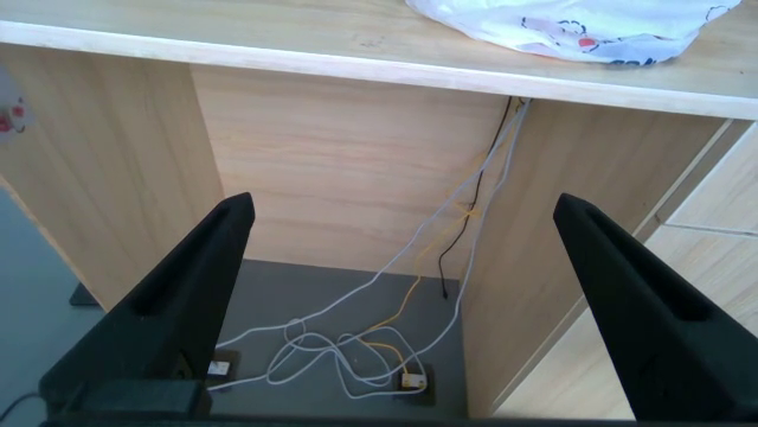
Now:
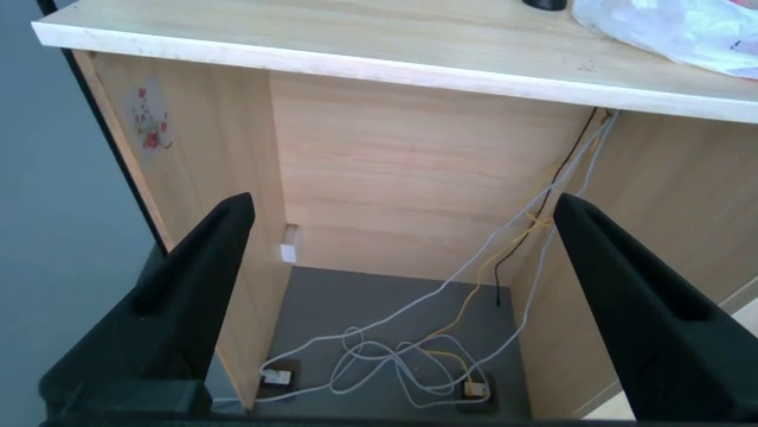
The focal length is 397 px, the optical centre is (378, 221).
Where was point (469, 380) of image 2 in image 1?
[405, 371]
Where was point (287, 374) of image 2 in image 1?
[225, 365]
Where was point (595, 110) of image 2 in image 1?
[510, 99]
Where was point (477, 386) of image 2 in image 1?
[415, 377]
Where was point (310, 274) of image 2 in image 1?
[258, 267]
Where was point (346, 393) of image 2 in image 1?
[282, 383]
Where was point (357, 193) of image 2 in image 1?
[293, 186]
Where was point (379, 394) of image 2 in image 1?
[315, 385]
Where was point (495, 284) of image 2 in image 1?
[440, 276]
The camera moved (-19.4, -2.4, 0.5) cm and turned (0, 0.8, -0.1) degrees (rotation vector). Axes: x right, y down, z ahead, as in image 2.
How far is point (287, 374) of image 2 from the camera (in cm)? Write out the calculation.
Same point in image 1: (225, 365)
Lens distortion: small
Corrected for the turn = (225, 365) rotated by (0, -0.8, 0.1) degrees = (218, 366)
Shift in x = 218 - 287 = -69 px
Pixels from centre = 218 - 378 = -160 px
Depth = (focal length * move right - pixels from centre * move ahead) / shift = (397 * (-19.4) - (-160) * 0.5) / (-69) = (-7701.8 - (-80)) / (-69) = -7621.8 / (-69) = 110.5 cm
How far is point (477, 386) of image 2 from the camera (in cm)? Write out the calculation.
Same point in image 1: (415, 377)
Lens distortion: small
Corrected for the turn = (415, 377) rotated by (0, -0.8, 0.1) degrees = (409, 377)
Shift in x = 409 - 477 = -68 px
Pixels from centre = 409 - 378 = 31 px
Depth = (focal length * move right - pixels from centre * move ahead) / shift = (397 * (-19.4) - 31 * 0.5) / (-68) = (-7701.8 - 15.5) / (-68) = -7717.3 / (-68) = 113.5 cm
